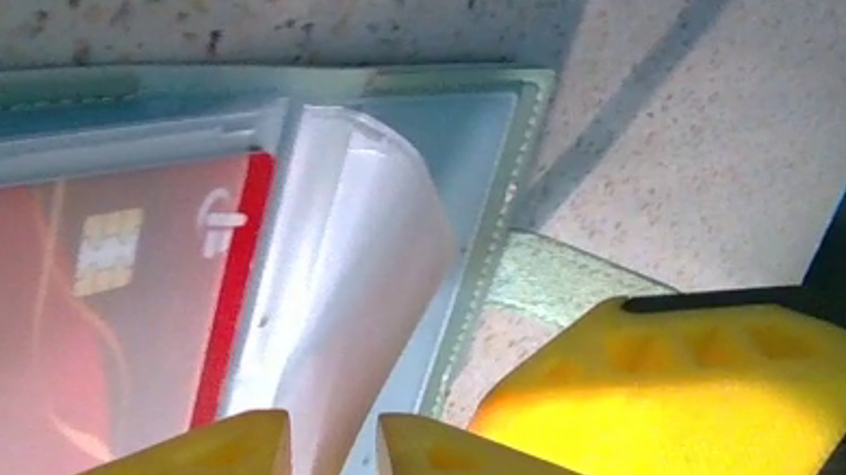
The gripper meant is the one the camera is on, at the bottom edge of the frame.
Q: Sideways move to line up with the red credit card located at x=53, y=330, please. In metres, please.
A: Left: 0.033 m
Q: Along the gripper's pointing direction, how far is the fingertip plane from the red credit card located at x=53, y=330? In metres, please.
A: 0.009 m
